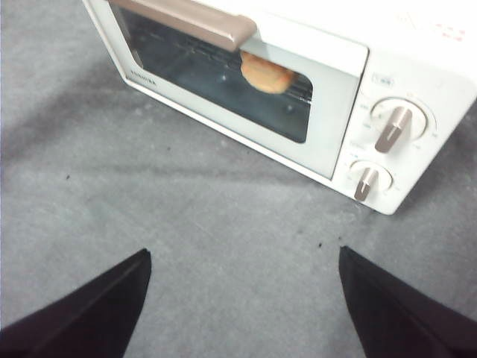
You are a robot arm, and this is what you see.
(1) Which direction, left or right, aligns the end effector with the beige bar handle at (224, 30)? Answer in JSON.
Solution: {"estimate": "left"}
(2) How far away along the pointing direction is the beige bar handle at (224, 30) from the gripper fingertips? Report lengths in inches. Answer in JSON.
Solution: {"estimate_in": 5.7}
